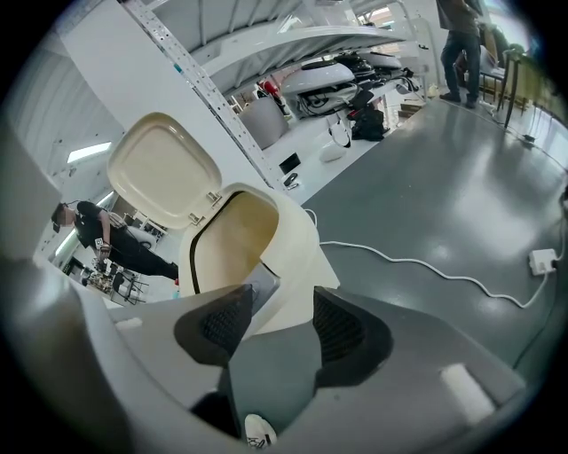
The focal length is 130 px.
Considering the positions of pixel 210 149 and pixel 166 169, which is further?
pixel 210 149

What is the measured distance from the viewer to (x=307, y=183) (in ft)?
3.355

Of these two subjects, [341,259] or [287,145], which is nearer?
[341,259]

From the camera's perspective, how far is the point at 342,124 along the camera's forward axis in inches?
21.31

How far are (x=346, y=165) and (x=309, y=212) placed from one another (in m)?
0.559

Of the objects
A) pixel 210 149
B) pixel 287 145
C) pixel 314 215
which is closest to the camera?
pixel 210 149

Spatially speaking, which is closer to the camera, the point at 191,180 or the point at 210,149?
the point at 191,180

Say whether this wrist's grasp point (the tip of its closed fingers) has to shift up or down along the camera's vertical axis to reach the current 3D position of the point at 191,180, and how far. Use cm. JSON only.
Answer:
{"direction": "up", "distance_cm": 14.9}

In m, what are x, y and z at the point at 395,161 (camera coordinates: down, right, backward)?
(-0.335, 0.601, -0.568)

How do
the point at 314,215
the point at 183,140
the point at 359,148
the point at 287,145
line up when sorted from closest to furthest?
1. the point at 183,140
2. the point at 287,145
3. the point at 314,215
4. the point at 359,148

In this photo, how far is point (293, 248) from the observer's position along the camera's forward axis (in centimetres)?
13.5

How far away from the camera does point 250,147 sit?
453 millimetres

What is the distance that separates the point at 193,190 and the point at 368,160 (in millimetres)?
867

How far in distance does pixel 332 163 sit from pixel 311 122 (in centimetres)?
51.5

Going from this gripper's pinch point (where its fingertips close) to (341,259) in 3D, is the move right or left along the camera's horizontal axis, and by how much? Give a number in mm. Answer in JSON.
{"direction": "right", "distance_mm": 215}

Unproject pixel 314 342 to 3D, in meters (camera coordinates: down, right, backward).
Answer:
(0.389, 0.097, -0.344)

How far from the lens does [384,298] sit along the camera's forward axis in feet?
1.065

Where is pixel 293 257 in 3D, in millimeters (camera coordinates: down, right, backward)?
(35, 9, -134)

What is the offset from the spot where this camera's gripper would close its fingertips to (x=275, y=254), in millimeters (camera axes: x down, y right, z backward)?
(-22, -2, -22)

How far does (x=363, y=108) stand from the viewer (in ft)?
1.494

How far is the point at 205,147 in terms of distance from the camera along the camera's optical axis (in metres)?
0.326

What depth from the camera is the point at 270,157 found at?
1.779 ft

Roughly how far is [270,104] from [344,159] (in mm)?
698

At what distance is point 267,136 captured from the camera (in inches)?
23.06

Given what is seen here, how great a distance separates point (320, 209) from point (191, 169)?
1.821 feet

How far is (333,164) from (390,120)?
980 mm

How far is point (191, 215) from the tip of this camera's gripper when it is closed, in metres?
0.281
